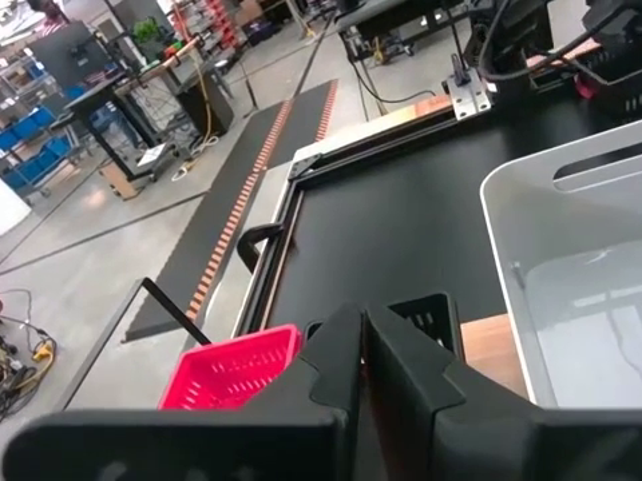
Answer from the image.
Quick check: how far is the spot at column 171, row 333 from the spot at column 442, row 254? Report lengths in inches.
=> 77.1in
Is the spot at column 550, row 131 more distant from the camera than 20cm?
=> yep
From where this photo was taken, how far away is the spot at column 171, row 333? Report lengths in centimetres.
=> 216.5cm
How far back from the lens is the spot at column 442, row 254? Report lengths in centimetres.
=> 47.4cm
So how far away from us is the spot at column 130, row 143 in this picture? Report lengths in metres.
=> 4.543m
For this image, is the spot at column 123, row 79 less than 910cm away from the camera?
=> yep
